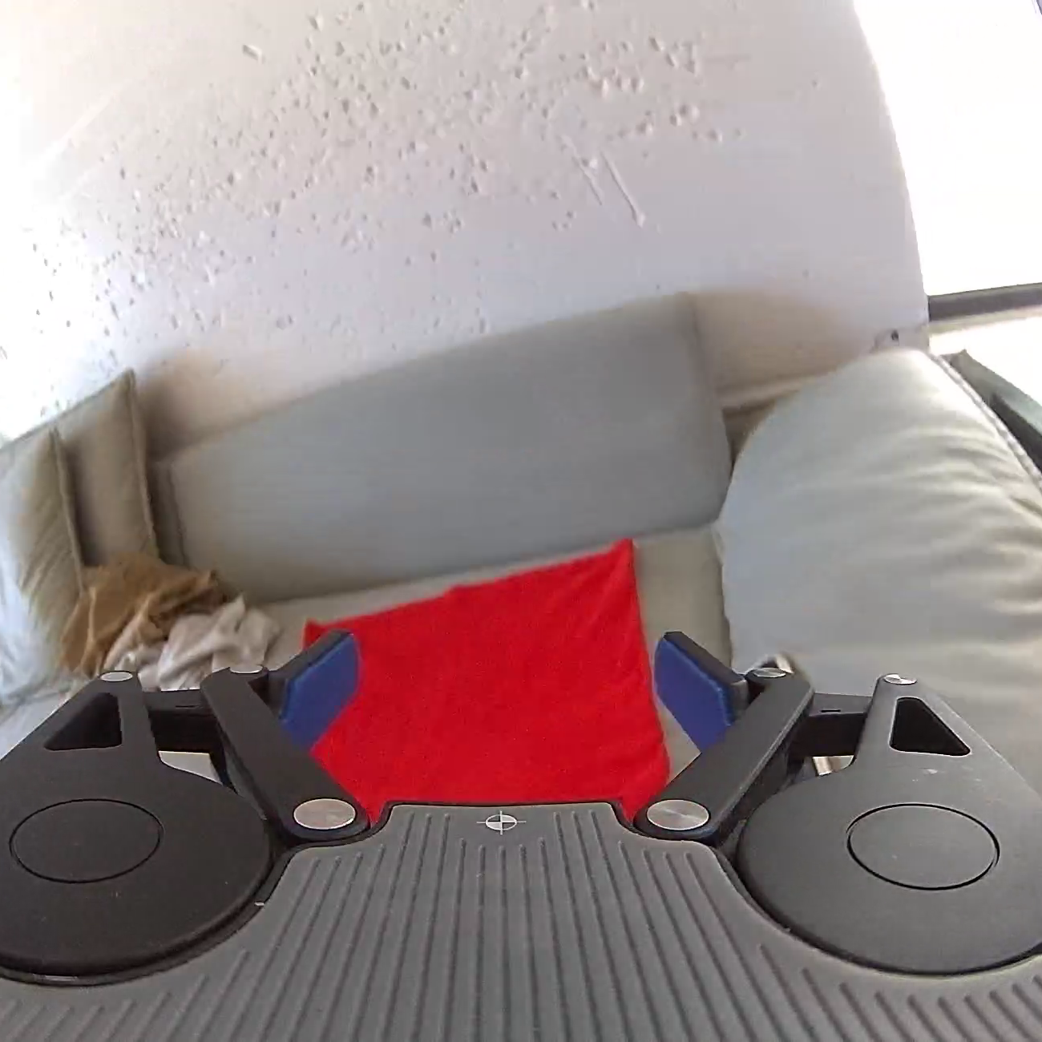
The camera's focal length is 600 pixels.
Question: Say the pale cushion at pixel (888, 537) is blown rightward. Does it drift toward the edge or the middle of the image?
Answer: The edge

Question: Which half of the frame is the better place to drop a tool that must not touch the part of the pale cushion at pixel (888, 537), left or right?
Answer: Left

